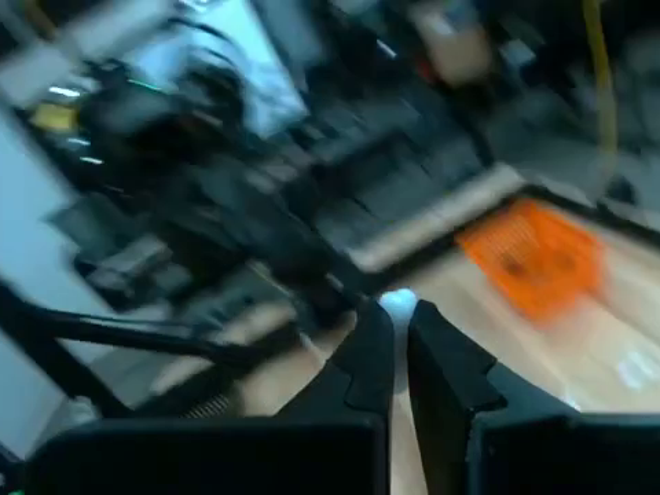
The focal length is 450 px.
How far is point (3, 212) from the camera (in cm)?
278.0
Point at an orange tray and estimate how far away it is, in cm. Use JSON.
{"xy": [536, 255], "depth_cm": 58.3}
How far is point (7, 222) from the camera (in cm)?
277.4
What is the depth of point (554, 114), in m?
3.242
